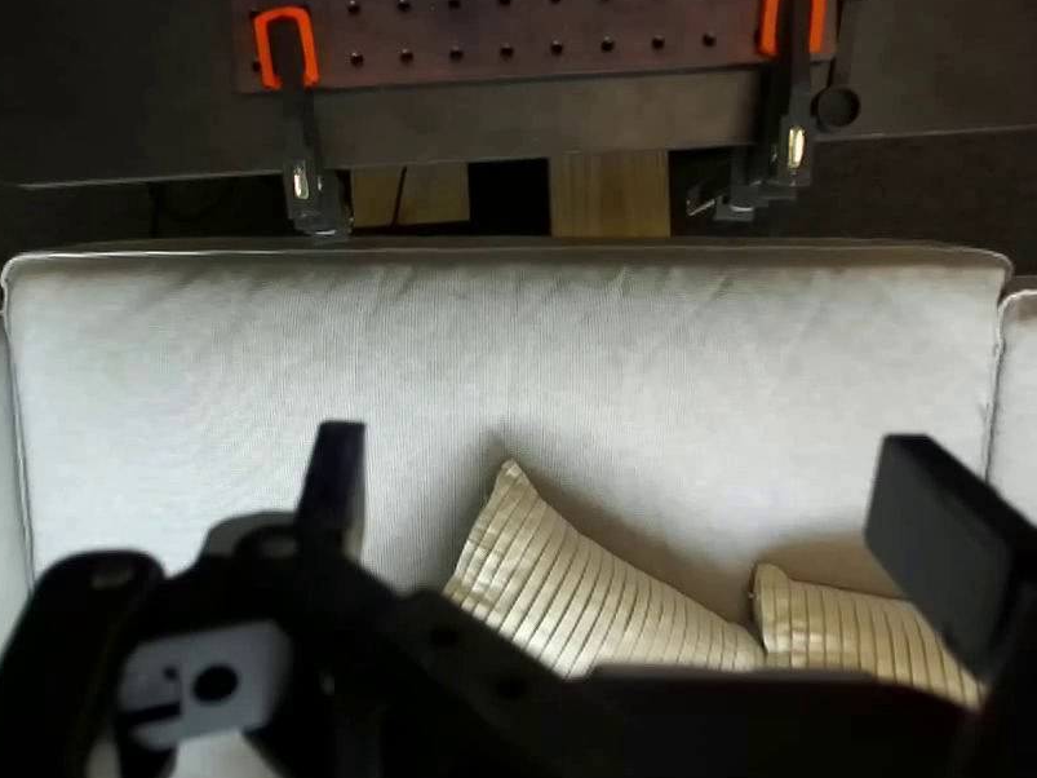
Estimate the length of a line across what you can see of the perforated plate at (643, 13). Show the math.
Physical size ~ 43.3 cm
Edges: (233, 0), (761, 0)
Apparent size = 761 - 233 = 528 px
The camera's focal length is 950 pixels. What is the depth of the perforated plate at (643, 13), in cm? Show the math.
Distance = focal length * physical size / apparent size = 950 * 43.3 / 528 = 77.9 cm
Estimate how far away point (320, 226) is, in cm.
82.4
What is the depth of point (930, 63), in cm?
78.5
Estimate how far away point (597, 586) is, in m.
0.775
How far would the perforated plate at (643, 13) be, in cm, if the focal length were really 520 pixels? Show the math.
Distance = focal length * physical size / apparent size = 520 * 43.3 / 528 = 42.6 cm
